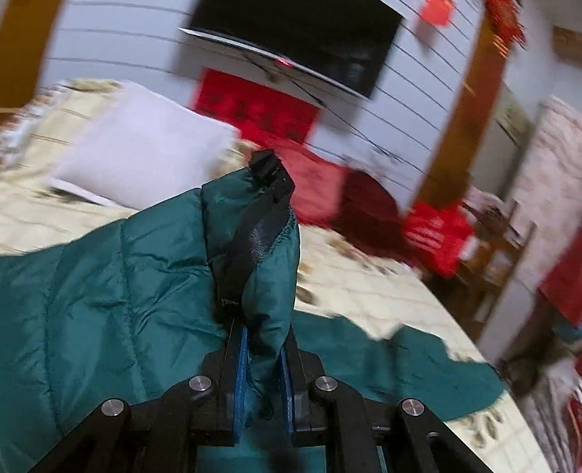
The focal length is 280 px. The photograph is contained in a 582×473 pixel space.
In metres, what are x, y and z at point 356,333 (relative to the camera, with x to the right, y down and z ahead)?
(0.108, 0.153, 0.433)

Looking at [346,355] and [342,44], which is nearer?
[346,355]

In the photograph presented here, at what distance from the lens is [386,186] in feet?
4.424

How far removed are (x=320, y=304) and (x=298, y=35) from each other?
0.858 metres

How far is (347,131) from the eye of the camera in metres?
1.152

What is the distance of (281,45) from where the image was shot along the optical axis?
0.806m

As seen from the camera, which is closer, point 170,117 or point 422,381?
point 422,381

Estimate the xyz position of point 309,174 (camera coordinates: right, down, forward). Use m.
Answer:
(0.073, -0.236, 1.078)

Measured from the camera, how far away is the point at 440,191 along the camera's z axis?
1.421 meters

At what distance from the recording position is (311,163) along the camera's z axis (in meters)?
1.099

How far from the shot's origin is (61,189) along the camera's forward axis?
50.9cm

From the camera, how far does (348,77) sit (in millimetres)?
921

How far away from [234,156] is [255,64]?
1.217ft

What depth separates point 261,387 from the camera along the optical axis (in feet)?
0.323

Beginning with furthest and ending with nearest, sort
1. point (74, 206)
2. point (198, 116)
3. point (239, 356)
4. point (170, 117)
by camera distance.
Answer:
point (198, 116) → point (170, 117) → point (74, 206) → point (239, 356)

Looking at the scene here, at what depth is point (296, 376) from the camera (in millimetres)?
78

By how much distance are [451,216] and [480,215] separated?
6.40 inches

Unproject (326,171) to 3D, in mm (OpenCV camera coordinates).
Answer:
(143, -260, 1122)

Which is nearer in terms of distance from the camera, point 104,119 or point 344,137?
point 104,119

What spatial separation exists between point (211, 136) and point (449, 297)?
4.104 feet

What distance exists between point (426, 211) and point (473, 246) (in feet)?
1.035

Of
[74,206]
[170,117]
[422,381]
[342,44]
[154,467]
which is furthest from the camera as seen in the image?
[342,44]

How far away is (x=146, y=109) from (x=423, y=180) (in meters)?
1.316
